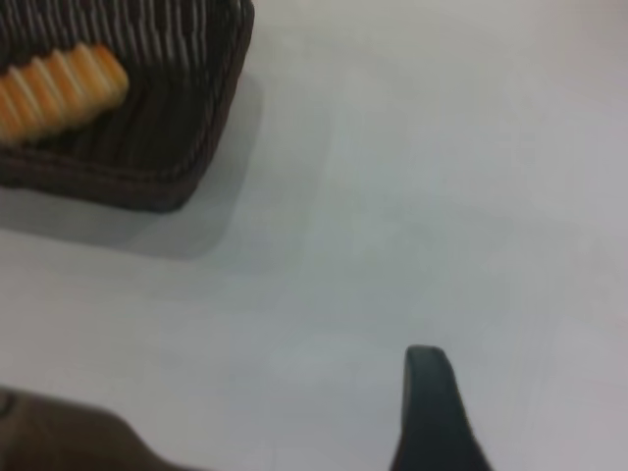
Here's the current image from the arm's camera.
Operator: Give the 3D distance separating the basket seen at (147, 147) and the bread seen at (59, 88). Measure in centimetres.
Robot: Approx. 8 centimetres
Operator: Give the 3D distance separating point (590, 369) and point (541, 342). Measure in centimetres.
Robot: Approx. 4 centimetres
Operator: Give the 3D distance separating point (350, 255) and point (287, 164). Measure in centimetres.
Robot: Approx. 10 centimetres
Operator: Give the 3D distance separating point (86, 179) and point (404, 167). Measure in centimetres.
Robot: Approx. 26 centimetres
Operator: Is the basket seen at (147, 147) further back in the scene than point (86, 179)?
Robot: Yep
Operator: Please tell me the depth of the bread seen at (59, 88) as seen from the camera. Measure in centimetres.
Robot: Approx. 47 centimetres
